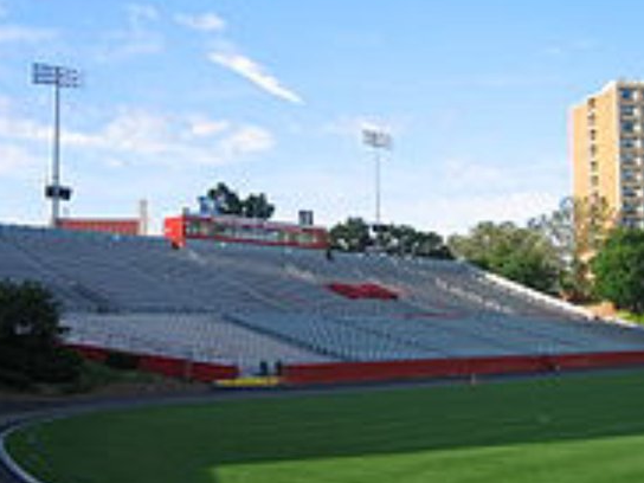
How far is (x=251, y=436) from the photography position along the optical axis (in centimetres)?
2200

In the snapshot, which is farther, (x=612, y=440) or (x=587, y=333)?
(x=587, y=333)

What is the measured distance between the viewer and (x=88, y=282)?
62.5 metres

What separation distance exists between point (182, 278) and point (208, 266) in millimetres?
6325

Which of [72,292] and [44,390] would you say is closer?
[44,390]

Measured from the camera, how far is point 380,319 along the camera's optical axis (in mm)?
68452

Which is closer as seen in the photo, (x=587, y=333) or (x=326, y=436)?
(x=326, y=436)

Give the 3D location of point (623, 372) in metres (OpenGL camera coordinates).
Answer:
(18.82, -8.18, -53.80)

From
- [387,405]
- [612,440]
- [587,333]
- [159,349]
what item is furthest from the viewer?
[587,333]

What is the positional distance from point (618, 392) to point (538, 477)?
22648 millimetres

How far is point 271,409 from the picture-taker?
3022cm

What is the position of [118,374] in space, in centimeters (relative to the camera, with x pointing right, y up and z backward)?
(-1019, -669, -4313)

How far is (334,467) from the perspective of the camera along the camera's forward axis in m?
16.4

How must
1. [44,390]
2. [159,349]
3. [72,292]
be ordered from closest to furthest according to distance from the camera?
[44,390] < [159,349] < [72,292]

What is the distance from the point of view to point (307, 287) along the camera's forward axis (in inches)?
3003

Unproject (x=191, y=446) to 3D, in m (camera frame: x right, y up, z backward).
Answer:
(-3.05, -4.79, -20.01)

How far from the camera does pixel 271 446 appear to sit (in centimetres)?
1977

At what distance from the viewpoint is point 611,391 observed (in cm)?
3607

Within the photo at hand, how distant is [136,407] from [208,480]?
699 inches

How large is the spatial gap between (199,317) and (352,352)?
11.2 meters

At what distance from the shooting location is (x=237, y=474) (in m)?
15.8

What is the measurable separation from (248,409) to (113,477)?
15022mm

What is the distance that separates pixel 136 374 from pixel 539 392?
19863mm
